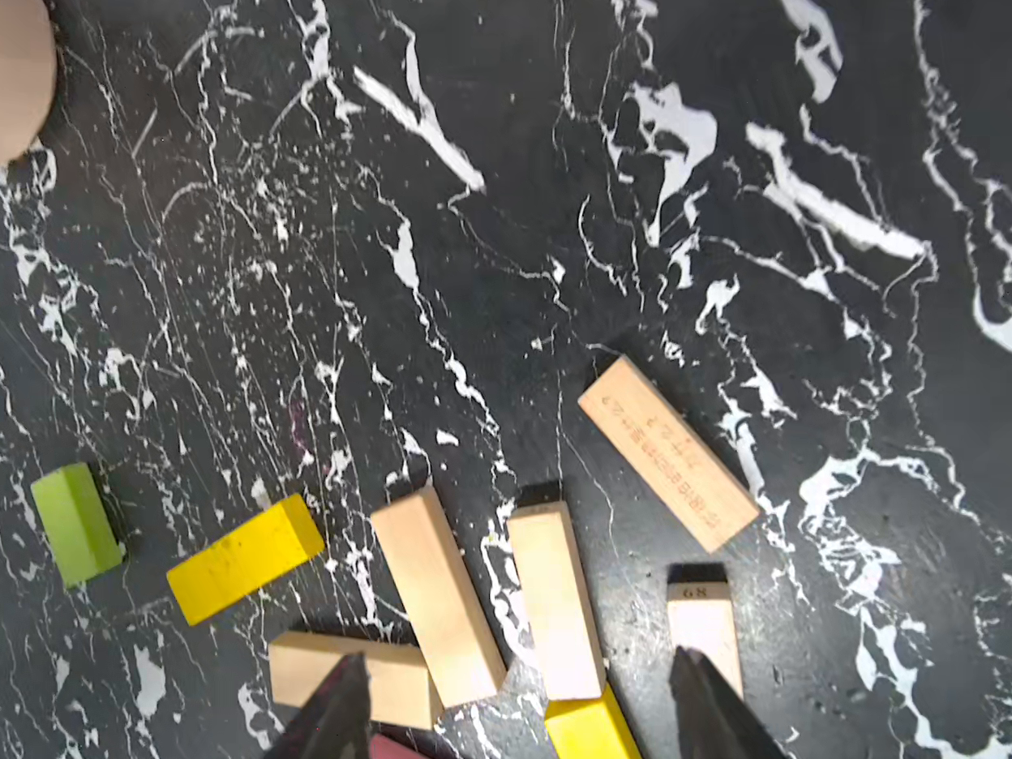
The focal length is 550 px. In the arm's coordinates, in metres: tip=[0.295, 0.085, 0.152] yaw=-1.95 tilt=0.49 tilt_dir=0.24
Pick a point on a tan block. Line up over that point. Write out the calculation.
Tan block: at (627, 409)
Going straight down, the gripper lands at: (629, 473)
Gap right in the image ≈ 0.001 m
Gap up in the image ≈ 0.028 m
Image right, in the arm's axes = (cos(yaw), sin(yaw)) = (cos(-1.95), sin(-1.95)) = (-0.370, -0.929)
Image up, in the arm's axes = (-sin(yaw), cos(yaw)) = (0.929, -0.370)
Move = gap right · image right + gap up · image up = 0.001 · (-0.370, -0.929) + 0.028 · (0.929, -0.370) = (0.026, -0.011) m
Target = tip + move = (0.295, 0.085) + (0.026, -0.011) = (0.321, 0.074) m
Length of the move = √(0.026² + (-0.011)²) = 0.028 m
Lined up before moving (within 0.02 m)? 0.028 ≥ 0.02, so no
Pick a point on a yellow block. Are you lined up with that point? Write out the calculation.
Yellow block: at (276, 540)
Going straight down, the gripper lands at: (629, 473)
Gap right in the image ≈ -0.169 m
Gap up in the image ≈ -0.041 m
Image right, in the arm's axes = (cos(yaw), sin(yaw)) = (cos(-1.95), sin(-1.95)) = (-0.370, -0.929)
Image up, in the arm's axes = (-sin(yaw), cos(yaw)) = (0.929, -0.370)
Move = gap right · image right + gap up · image up = -0.169 · (-0.370, -0.929) + (-0.041) · (0.929, -0.370) = (0.024, 0.172) m
Target = tip + move = (0.295, 0.085) + (0.024, 0.172) = (0.319, 0.257) m
Length of the move = √(0.024² + 0.172²) = 0.174 m
Lined up (within 0.02 m)? 0.174 ≥ 0.02, so no
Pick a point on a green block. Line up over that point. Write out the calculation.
Green block: at (75, 523)
Going straight down, the gripper lands at: (629, 473)
Gap right in the image ≈ -0.307 m
Gap up in the image ≈ -0.048 m
Image right, in the arm's axes = (cos(yaw), sin(yaw)) = (cos(-1.95), sin(-1.95)) = (-0.370, -0.929)
Image up, in the arm's axes = (-sin(yaw), cos(yaw)) = (0.929, -0.370)
Move = gap right · image right + gap up · image up = -0.307 · (-0.370, -0.929) + (-0.048) · (0.929, -0.370) = (0.069, 0.303) m
Target = tip + move = (0.295, 0.085) + (0.069, 0.303) = (0.364, 0.388) m
Length of the move = √(0.069² + 0.303²) = 0.311 m
Lined up before moving (within 0.02 m)? 0.311 ≥ 0.02, so no
